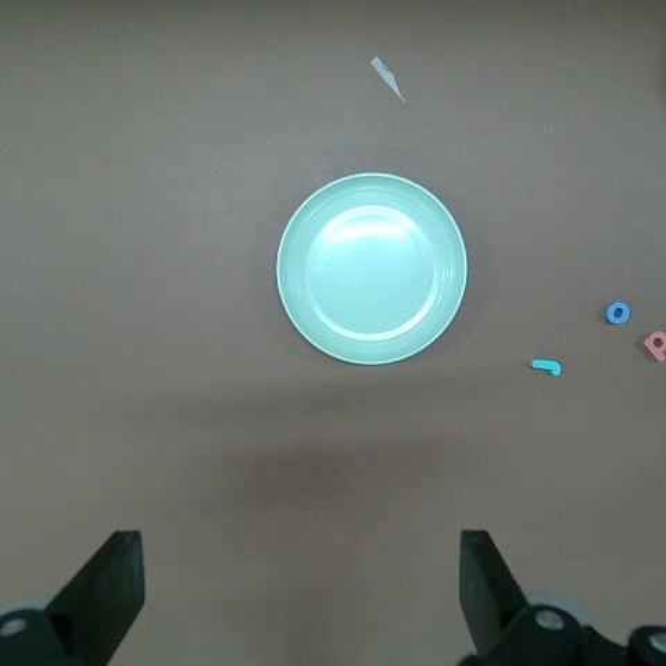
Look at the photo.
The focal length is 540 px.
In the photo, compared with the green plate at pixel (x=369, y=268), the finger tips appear lower.
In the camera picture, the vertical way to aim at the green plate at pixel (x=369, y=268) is up.
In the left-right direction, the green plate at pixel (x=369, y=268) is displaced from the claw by 44 millimeters to the right.
